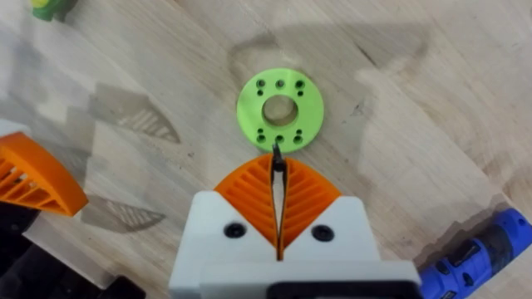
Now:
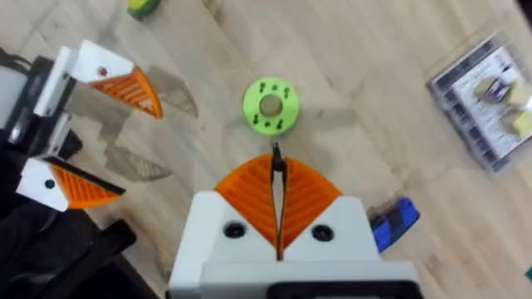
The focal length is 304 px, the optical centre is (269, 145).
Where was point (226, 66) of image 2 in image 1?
[202, 63]
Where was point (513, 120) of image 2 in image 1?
out of view
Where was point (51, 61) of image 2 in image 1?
out of view
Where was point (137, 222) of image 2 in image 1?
[140, 276]
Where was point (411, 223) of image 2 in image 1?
[523, 249]
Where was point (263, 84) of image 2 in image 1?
[261, 82]
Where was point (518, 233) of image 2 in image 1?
out of view
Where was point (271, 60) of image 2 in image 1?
[267, 38]
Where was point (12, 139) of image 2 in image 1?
out of view
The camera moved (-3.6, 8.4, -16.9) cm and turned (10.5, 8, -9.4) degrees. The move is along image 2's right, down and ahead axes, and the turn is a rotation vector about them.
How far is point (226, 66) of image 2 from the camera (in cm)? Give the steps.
Same point in image 1: (202, 63)
Lens distortion: small
With the camera's turn undone = (202, 63) rotated by (-10.5, -8, 9.4) degrees = (169, 105)
Disparity in x = 169 - 226 = -57 px
Pixels from centre = 169 - 269 = -100 px
Depth = (focal length * move right - pixels from centre * move ahead) / disparity = (304 * (-3.6) - (-100) * (-16.9)) / (-57) = (-1094.4 - 1690) / (-57) = -2784.4 / (-57) = 48.8 cm
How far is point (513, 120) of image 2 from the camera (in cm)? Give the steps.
Same point in image 1: out of view, so can't triangulate
Estimated depth ~ 46.0 cm
